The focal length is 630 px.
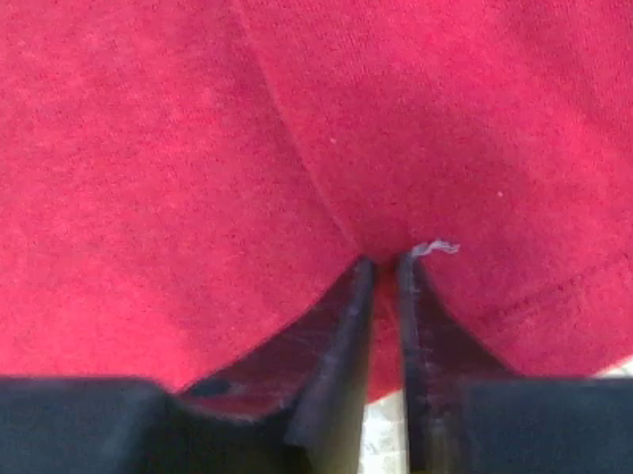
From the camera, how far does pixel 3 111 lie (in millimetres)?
128

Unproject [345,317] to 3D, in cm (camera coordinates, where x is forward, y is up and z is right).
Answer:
(10.8, -1.4, 0.5)

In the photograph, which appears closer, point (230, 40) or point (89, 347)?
point (230, 40)

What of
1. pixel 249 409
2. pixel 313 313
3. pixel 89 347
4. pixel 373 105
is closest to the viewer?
pixel 249 409

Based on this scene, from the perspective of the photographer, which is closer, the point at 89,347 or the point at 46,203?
the point at 46,203

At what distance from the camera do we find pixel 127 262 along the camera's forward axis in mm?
147

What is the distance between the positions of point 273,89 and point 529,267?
0.249 feet

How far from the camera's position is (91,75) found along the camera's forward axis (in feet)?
0.406

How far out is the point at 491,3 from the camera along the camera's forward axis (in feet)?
0.390

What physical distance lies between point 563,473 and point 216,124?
0.363ft

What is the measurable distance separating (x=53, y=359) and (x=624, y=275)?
141mm

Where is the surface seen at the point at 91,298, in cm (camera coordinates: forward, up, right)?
(15.2, -1.4, -5.1)

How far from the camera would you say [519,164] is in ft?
0.444

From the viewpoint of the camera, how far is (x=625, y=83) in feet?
0.415

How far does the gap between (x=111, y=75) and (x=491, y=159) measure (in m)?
0.080

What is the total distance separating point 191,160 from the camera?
134 millimetres

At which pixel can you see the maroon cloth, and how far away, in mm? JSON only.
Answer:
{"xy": [410, 24], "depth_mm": 120}

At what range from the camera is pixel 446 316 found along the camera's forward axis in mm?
103
